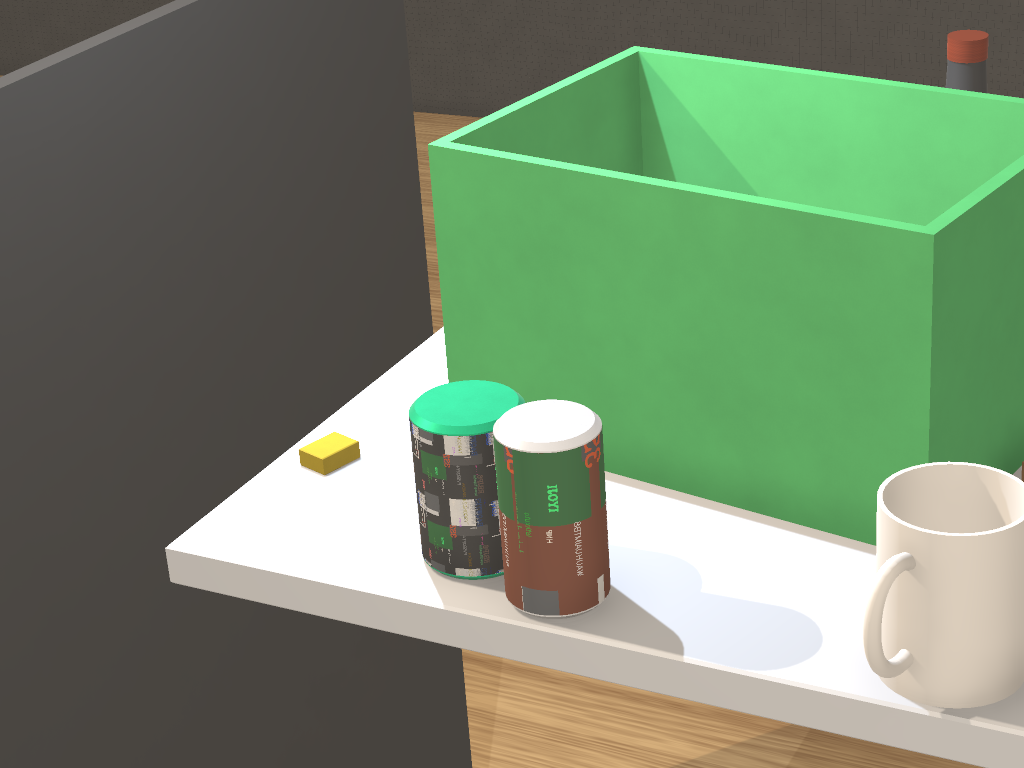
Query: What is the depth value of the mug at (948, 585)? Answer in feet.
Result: ~3.6 feet
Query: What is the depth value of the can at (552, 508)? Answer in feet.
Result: ~4.0 feet
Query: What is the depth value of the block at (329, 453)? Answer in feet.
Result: ~4.8 feet
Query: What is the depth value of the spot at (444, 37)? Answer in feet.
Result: ~16.6 feet
